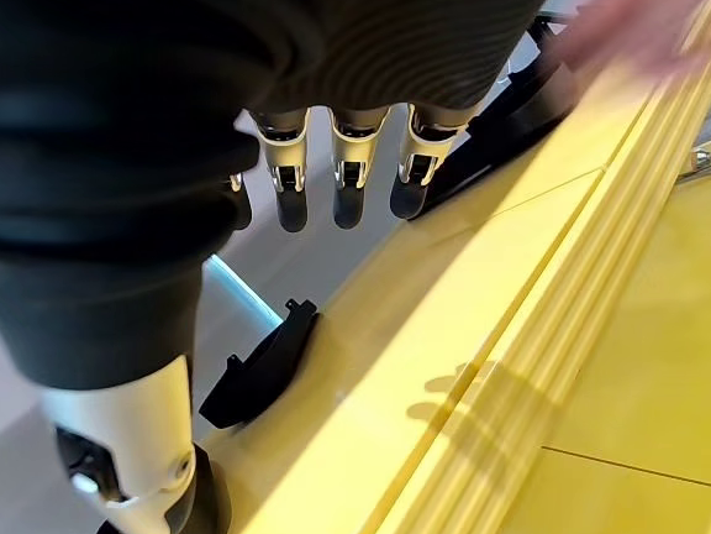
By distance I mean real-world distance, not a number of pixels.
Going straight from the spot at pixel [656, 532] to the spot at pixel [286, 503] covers 31.4 cm.
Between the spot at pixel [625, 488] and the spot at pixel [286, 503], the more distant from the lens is the spot at pixel [625, 488].
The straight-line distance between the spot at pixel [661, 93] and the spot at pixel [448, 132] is 22.9 cm.
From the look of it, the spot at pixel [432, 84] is 8.8 cm from the camera.
